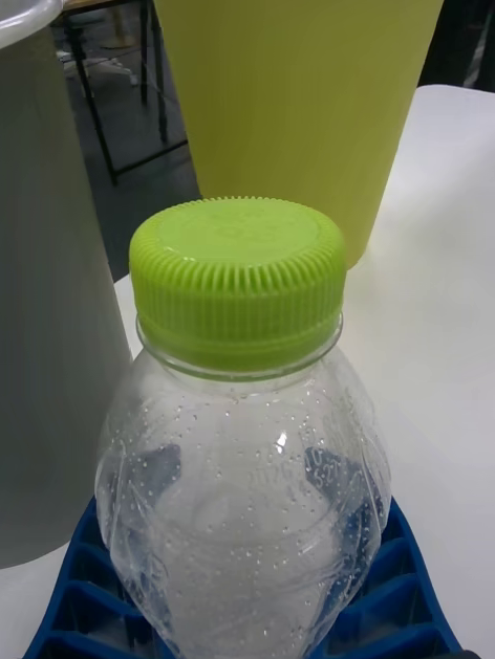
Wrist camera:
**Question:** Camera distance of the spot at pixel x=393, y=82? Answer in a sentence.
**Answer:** The spot at pixel x=393, y=82 has a depth from the camera of 26.2cm.

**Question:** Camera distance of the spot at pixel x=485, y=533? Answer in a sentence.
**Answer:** The spot at pixel x=485, y=533 has a depth from the camera of 22.9cm.

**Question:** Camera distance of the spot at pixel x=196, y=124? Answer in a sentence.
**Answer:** The spot at pixel x=196, y=124 has a depth from the camera of 30.0cm.

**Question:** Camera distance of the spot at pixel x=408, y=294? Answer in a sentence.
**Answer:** The spot at pixel x=408, y=294 has a depth from the camera of 36.4cm.

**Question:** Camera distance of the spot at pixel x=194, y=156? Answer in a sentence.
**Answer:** The spot at pixel x=194, y=156 has a depth from the camera of 34.3cm.

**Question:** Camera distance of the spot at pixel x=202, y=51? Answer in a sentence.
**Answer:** The spot at pixel x=202, y=51 has a depth from the camera of 24.6cm.

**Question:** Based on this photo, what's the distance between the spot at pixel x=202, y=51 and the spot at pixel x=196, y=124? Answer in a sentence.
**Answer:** The 3D distance between the spot at pixel x=202, y=51 and the spot at pixel x=196, y=124 comes to 5.8cm.

